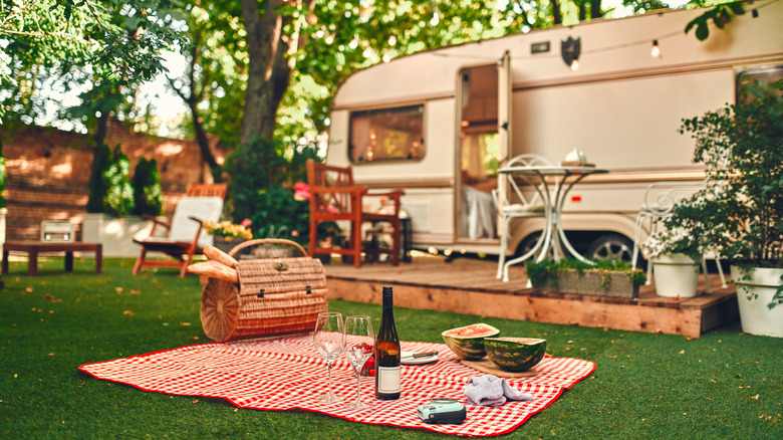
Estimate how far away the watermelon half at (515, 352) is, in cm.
279.7
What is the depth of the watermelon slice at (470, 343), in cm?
304.3
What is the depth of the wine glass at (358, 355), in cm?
221.5
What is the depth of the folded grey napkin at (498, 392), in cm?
243.9
